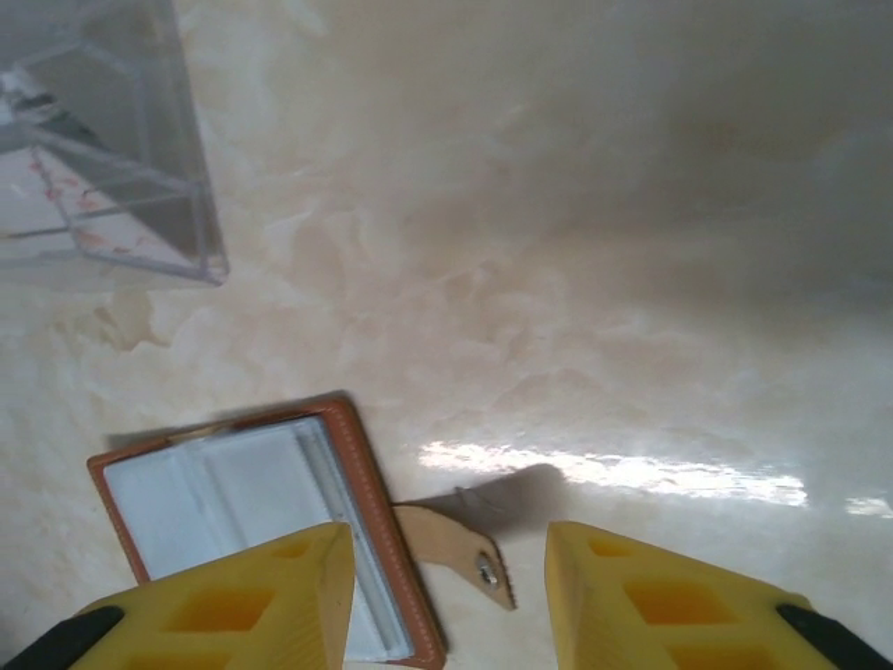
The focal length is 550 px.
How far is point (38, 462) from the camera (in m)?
0.301
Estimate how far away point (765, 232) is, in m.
0.116
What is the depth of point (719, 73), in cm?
11.2
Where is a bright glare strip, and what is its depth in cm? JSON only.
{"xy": [695, 480], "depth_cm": 13.9}
